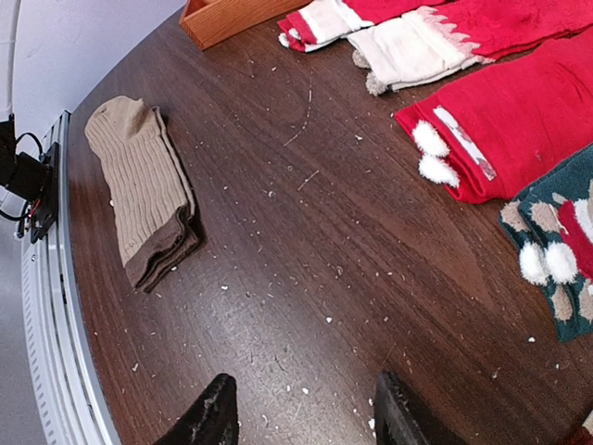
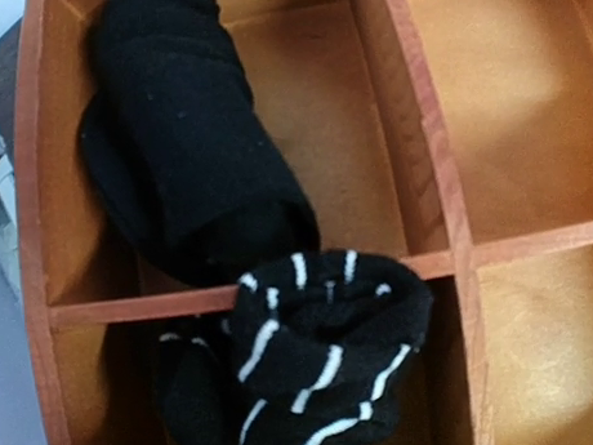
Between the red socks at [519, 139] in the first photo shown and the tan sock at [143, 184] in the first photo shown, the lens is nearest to the red socks.
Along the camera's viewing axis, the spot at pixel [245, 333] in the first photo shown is 179mm out.
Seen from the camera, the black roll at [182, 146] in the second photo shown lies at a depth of 83mm.
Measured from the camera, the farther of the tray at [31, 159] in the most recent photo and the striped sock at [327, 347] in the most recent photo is the tray.
